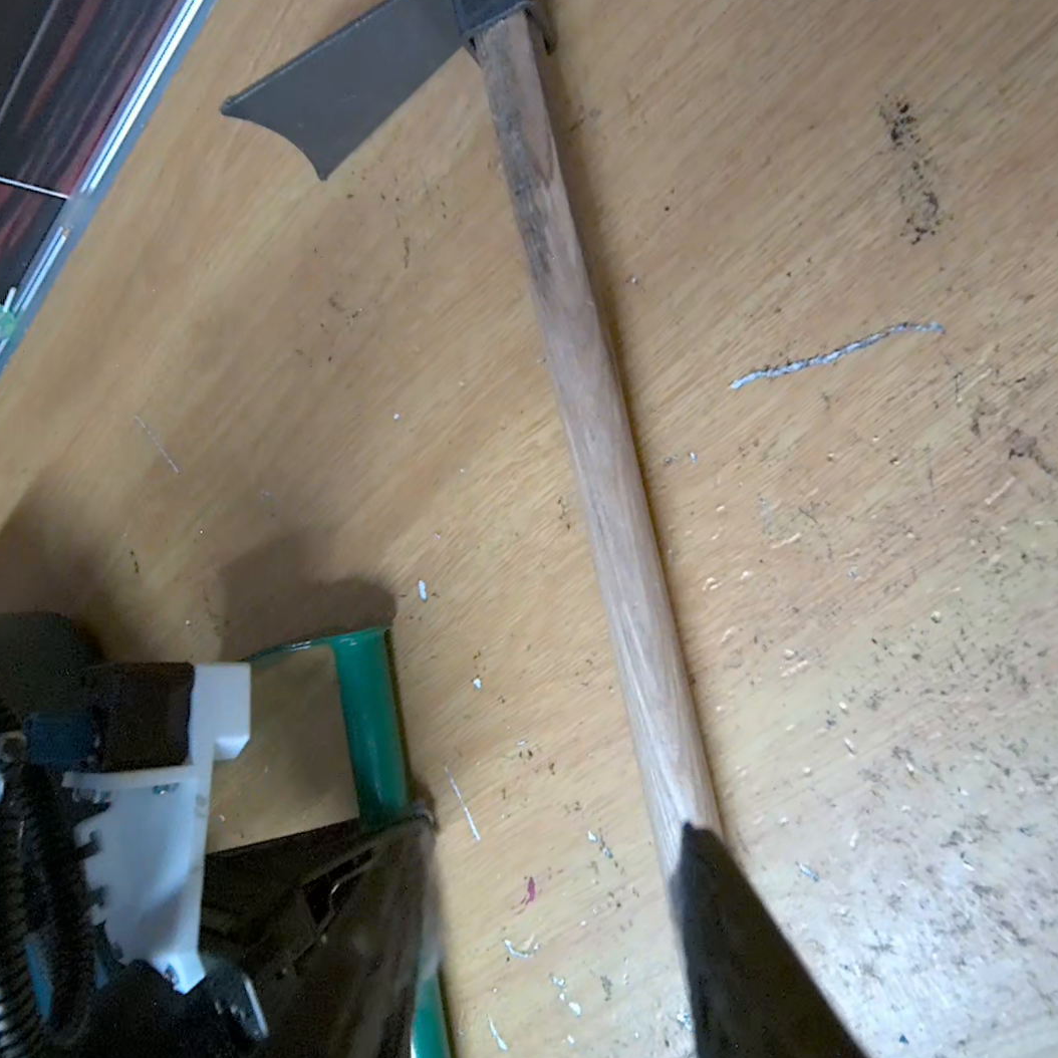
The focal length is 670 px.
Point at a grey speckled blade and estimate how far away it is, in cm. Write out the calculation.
Pixel: (330, 96)
Edges: (330, 35), (384, 121)
Apparent size = √((384 - 330)² + (121 - 35)²) = 102 px
Physical size ≈ 4.1 cm
Distance from the camera = focal length × physical size / apparent size = 670 × 4.1 / 102 = 26.9 cm
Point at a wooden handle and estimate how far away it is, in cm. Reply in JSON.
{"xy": [678, 790], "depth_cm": 22.7}
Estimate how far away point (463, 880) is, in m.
0.29
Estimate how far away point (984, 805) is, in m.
0.20
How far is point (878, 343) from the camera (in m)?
0.21
